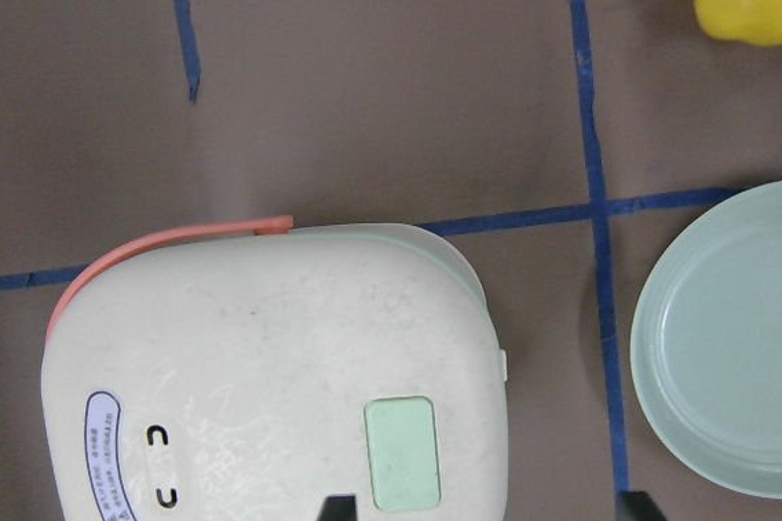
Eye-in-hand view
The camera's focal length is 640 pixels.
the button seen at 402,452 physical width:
2.6 cm
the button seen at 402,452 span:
4.6 cm
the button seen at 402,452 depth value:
24.1 cm
